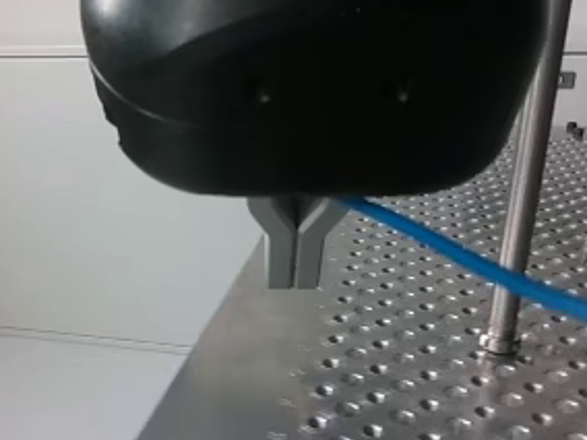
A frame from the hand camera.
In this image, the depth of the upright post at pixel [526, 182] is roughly 25.4 cm.
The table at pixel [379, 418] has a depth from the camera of 23.4 cm.
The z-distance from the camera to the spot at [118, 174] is 133.7 cm.
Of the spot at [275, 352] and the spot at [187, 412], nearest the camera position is the spot at [187, 412].
